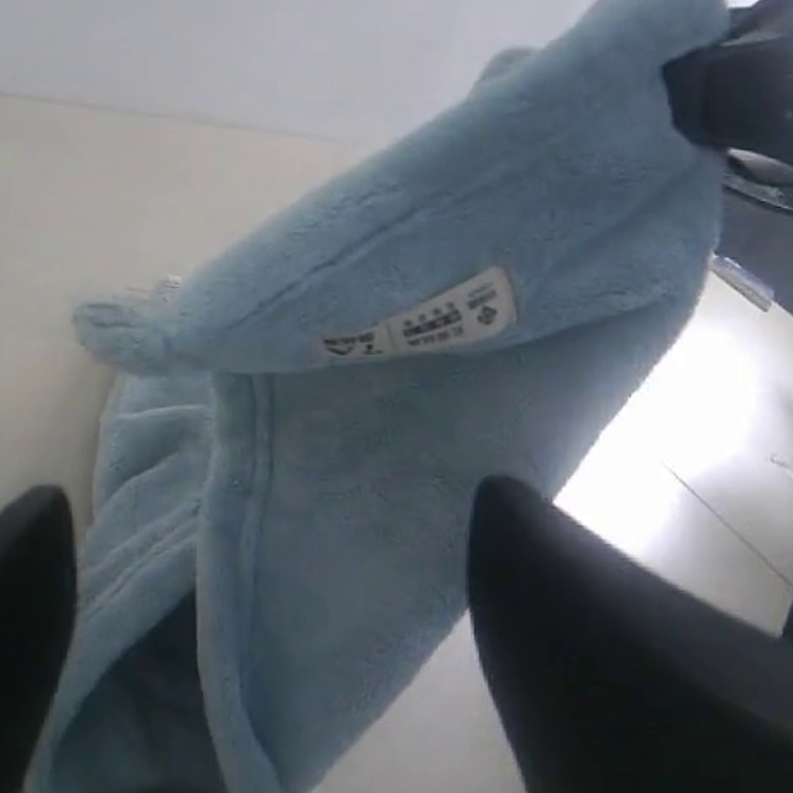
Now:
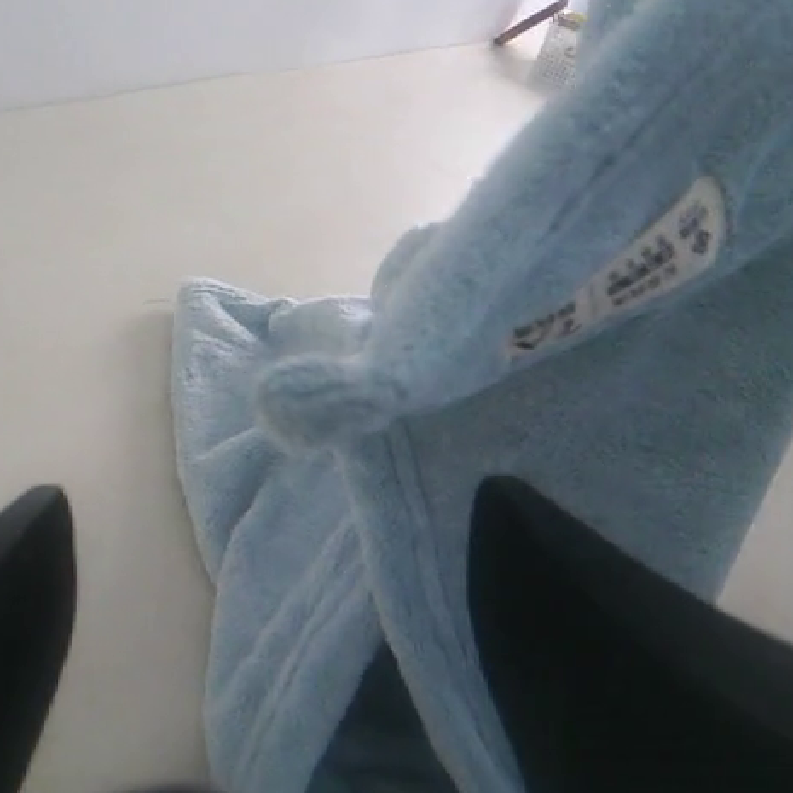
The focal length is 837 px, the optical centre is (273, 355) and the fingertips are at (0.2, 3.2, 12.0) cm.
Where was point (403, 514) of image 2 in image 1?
[248, 465]
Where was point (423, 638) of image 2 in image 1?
[225, 564]
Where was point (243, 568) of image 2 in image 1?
[125, 509]
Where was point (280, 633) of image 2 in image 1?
[130, 550]
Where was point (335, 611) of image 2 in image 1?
[181, 540]
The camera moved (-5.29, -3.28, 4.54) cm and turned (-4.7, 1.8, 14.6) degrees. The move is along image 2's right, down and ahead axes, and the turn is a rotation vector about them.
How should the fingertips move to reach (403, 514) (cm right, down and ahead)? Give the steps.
Same point in image 1: (248, 465)
Lens distortion: small
With the camera's turn undone = (248, 465) rotated by (4.7, -1.8, -14.6) degrees = (242, 403)
Parallax in x = 242 - 403 = -161 px
Pixels from centre = 242 - 273 = -31 px
Depth = (focal length · move right - pixels from centre · move ahead) / parallax = (837 · (-5.29) - (-31) · 4.54) / (-161) = (-4427.73 - (-140.74)) / (-161) = -4286.99 / (-161) = 26.6 cm
Right of the camera = (x - centre x) · depth / focal length = (403 - 273) · 26.6 / 837 = 4.1 cm
Down from the camera = (y - centre y) · depth / focal length = (514 - 355) · 26.6 / 837 = 5.1 cm
From the fingertips = (right, down, depth) - fingertips = (4.1, 5.1, 26.6) - (0.2, 3.2, 12.0) = (3.9, 1.9, 14.6) cm
If I closed now, would that point be between the fingertips? no
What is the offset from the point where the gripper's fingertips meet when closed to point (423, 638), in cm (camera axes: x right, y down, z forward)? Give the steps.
Same point in image 1: (225, 564)
Lens distortion: small
With the camera's turn undone = (225, 564) rotated by (4.7, -1.8, -14.6) degrees = (245, 502)
Parallax in x = 245 - 423 = -178 px
Pixels from centre = 245 - 273 = -28 px
Depth = (focal length · move right - pixels from centre · move ahead) / parallax = (837 · (-5.29) - (-28) · 4.54) / (-178) = (-4427.73 - (-127.12)) / (-178) = -4300.61 / (-178) = 24.2 cm
Right of the camera = (x - centre x) · depth / focal length = (423 - 273) · 24.2 / 837 = 4.3 cm
Down from the camera = (y - centre y) · depth / focal length = (638 - 355) · 24.2 / 837 = 8.2 cm
From the fingertips = (right, down, depth) - fingertips = (4.3, 8.2, 24.2) - (0.2, 3.2, 12.0) = (4.1, 5.0, 12.2) cm
If I closed now, would that point be between the fingertips? no
